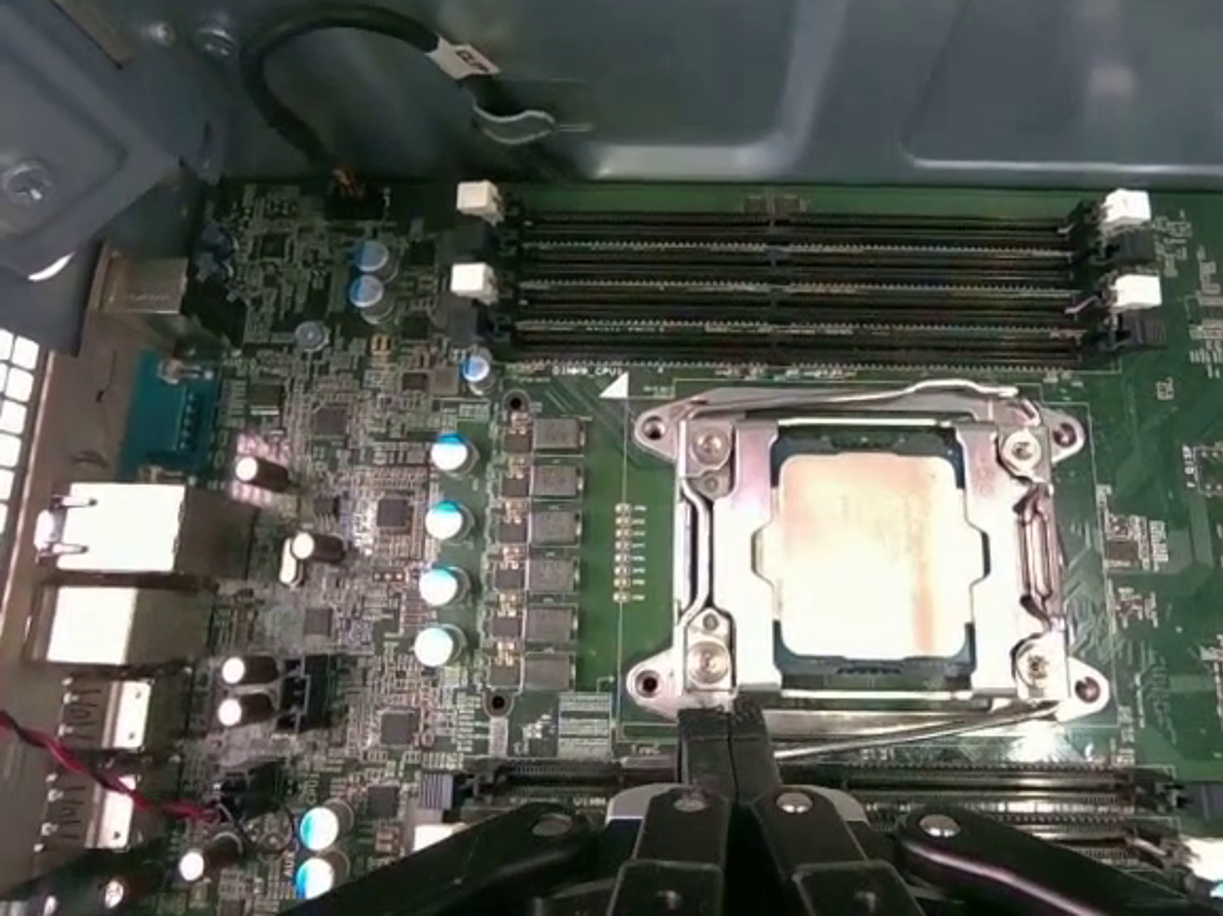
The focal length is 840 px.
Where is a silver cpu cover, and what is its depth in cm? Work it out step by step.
Location: (843, 551)
Endpoints: (673, 565), (1056, 551)
Span in pixels = √((1056 - 673)² + (565 - 551)²) = 383 px
Real span ≈ 8.3 cm
Depth = focal length × real span / span in pixels = 840 × 8.3 / 383 = 18.2 cm
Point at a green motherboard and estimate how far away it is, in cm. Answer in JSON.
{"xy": [1207, 498], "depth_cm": 18.9}
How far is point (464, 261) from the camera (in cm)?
18.5
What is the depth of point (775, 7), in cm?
15.3
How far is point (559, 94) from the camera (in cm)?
18.1
